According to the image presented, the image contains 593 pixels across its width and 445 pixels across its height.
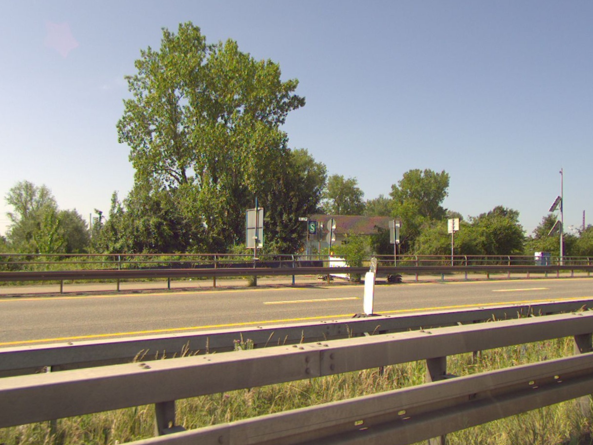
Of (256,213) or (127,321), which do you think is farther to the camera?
(256,213)

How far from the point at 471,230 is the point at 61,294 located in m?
30.4

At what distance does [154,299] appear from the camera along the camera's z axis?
46.1 ft

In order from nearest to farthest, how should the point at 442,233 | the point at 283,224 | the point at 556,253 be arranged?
the point at 283,224
the point at 442,233
the point at 556,253

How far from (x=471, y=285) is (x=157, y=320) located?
612 inches

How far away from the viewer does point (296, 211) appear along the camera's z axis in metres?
28.9

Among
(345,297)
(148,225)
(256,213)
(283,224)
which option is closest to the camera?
(345,297)

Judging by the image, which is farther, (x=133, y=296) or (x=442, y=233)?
(x=442, y=233)

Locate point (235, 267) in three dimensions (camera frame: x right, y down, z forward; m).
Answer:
(-2.52, 1.78, 19.65)

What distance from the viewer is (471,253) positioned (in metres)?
36.0

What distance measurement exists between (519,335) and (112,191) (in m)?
26.7

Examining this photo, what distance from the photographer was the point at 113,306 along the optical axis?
12.4 m

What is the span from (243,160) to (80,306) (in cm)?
1986

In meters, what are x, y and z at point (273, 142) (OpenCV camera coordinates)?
(-1.33, -4.26, 26.74)

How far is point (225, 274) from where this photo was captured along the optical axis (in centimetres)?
2335

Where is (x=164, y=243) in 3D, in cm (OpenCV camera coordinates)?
(-737, 108, 2603)

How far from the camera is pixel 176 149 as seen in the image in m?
38.5

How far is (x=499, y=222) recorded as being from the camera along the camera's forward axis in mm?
37507

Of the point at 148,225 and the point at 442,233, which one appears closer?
the point at 148,225

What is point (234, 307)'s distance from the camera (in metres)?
13.2

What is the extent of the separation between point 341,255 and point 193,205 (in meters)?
10.2

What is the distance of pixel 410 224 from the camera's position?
3799 centimetres

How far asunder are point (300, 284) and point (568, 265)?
30720mm
